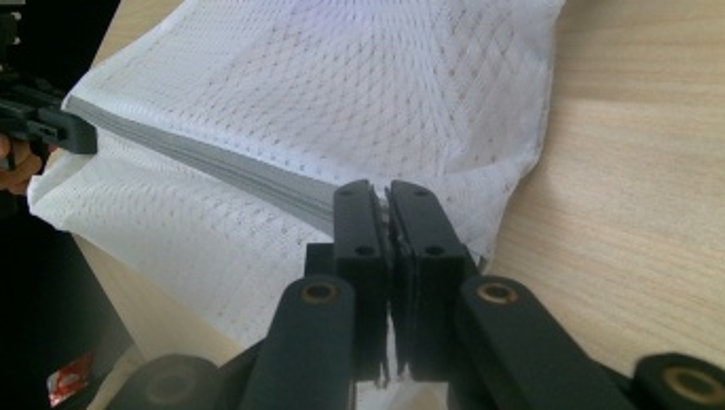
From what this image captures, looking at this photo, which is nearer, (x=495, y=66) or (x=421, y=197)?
(x=421, y=197)

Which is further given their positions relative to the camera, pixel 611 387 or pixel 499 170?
pixel 499 170

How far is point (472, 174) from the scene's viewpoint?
0.146 metres

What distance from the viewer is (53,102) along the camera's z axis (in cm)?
28.0

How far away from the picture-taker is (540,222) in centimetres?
14.9

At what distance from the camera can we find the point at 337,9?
0.696ft

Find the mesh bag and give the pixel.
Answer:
[358, 56]

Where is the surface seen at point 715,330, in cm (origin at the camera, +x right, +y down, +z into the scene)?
(8.5, 3.0, 11.5)

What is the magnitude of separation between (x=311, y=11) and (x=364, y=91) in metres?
0.070

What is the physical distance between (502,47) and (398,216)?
0.288ft

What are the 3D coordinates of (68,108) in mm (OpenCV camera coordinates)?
(-174, -57, 261)

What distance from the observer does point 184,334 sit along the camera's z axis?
260 millimetres

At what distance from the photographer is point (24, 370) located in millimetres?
1206

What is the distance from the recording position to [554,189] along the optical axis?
5.84 inches

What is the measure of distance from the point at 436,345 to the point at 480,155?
81 mm

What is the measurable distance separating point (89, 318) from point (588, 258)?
1396 mm

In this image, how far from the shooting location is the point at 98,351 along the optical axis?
1.320 meters

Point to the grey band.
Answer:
(210, 161)

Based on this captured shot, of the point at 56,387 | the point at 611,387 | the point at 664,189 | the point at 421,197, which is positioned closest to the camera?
the point at 611,387
